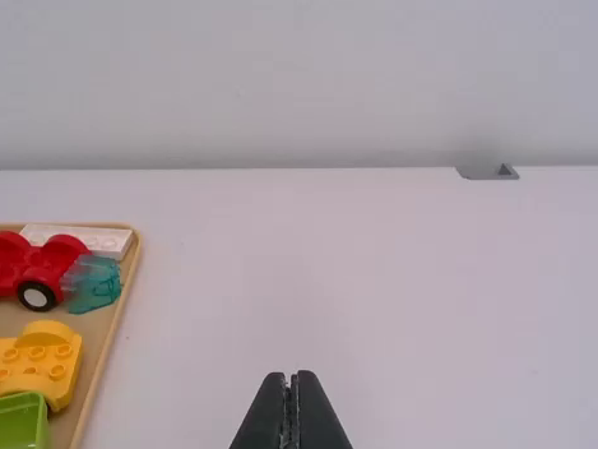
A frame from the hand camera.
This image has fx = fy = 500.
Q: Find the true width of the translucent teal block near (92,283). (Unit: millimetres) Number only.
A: 39
